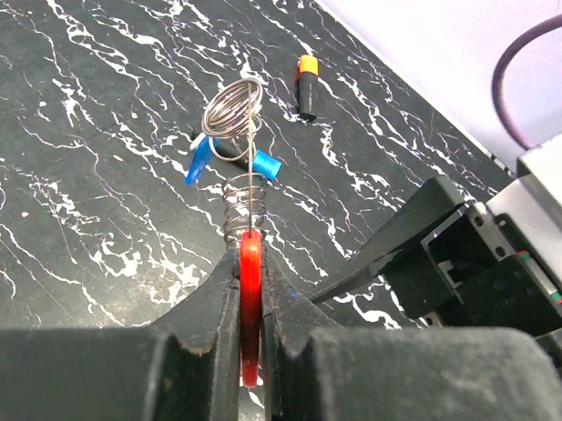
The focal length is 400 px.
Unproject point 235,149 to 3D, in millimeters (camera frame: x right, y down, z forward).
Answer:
(-51, -68, 437)

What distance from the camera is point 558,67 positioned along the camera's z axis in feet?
1.883

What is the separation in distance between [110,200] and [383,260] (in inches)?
10.27

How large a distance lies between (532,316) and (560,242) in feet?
0.130

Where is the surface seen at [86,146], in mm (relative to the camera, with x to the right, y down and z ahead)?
(-196, -64, 383)

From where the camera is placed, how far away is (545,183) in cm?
17.6

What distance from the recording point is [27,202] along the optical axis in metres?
0.337

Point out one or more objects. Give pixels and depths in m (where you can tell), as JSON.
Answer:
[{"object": "keyring", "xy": [236, 108]}, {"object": "red key", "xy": [250, 308], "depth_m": 0.110}]

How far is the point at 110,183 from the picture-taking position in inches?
14.81

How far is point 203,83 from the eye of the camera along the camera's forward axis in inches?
18.97

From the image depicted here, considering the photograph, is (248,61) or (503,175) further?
(503,175)

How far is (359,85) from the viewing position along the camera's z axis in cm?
60.2

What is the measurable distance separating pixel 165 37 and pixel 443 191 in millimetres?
416

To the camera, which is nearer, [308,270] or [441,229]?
[441,229]

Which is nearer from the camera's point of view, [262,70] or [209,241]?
[209,241]

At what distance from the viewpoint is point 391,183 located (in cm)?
53.2

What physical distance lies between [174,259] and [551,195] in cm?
29.5

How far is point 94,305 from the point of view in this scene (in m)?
0.323
